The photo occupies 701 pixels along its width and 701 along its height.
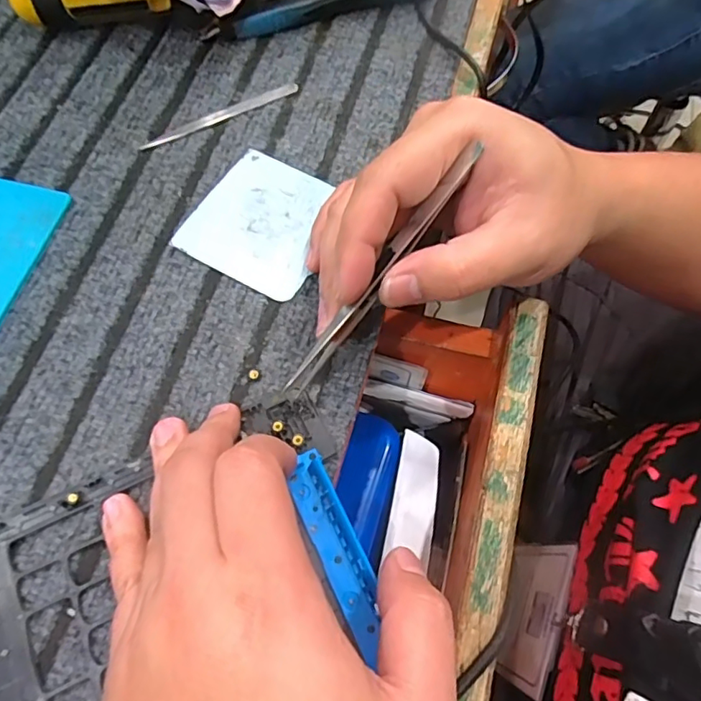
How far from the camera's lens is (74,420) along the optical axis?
0.262m

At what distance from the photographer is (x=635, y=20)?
0.653 m

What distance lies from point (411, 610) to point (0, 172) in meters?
0.329

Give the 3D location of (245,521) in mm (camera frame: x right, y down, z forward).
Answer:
(-33, 54, 173)

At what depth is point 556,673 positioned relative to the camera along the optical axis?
32.7cm

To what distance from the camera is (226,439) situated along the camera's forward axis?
0.219m

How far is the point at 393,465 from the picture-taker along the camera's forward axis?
0.302 meters

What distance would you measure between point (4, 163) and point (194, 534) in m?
0.277

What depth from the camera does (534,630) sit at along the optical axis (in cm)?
36.4

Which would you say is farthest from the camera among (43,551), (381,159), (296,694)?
(43,551)

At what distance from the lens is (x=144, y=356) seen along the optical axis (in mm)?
273

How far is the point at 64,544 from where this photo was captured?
238mm

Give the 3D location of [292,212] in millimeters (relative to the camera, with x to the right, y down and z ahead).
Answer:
(-32, -76, 304)

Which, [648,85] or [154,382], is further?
[648,85]

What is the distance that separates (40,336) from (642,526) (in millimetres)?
338

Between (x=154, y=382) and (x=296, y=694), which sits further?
(x=154, y=382)

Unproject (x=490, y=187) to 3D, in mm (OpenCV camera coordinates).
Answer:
(57, -67, 226)

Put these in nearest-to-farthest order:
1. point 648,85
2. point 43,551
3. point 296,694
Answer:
point 296,694
point 43,551
point 648,85

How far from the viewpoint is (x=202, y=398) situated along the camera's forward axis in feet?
0.863

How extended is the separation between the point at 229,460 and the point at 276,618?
0.175ft

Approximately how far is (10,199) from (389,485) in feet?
0.876

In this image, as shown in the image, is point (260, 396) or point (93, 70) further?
point (93, 70)

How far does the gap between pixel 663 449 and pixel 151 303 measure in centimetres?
30.4
